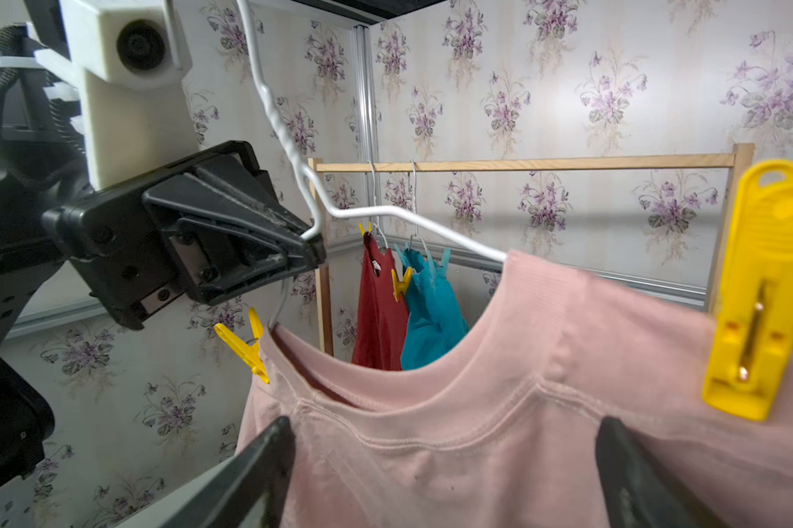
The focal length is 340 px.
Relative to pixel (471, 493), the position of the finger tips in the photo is higher.
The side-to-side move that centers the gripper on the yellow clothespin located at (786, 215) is 6.5 centimetres to the right.
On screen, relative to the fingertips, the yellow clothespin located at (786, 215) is higher.
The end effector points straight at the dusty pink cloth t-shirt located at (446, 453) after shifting 0.1 centimetres to the right and 3.8 centimetres down.
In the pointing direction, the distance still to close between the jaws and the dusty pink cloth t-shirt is 2.1 centimetres.
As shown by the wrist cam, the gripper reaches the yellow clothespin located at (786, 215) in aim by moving up.
